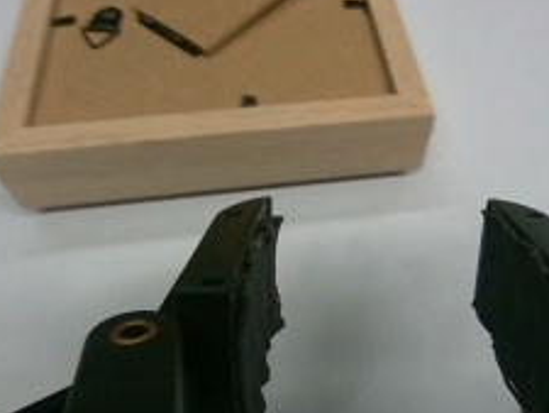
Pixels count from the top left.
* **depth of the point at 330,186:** 0.170 m
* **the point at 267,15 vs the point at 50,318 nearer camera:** the point at 50,318
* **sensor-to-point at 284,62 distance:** 0.166 m
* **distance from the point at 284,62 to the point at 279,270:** 0.064 m
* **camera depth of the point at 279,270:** 0.153 m
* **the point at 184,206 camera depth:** 0.169 m
